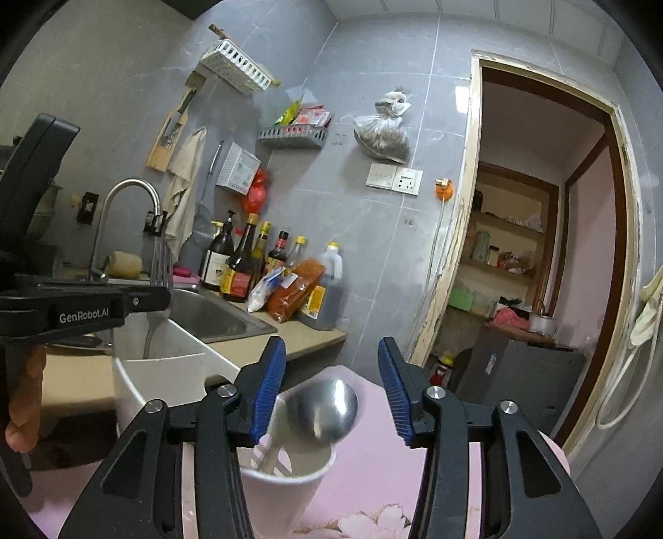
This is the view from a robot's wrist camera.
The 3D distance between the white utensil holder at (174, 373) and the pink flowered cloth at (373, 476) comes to 22.2 centimetres.
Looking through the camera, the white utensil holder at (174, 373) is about 14.3 centimetres away.
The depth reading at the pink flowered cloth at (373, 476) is 20.7 centimetres.
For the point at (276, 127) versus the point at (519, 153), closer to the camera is the point at (276, 127).
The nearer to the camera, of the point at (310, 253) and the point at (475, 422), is the point at (475, 422).
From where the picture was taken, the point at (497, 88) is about 104.0 centimetres away.
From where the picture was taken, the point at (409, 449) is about 26.2 centimetres away.
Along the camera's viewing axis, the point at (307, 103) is 93.0 centimetres out.
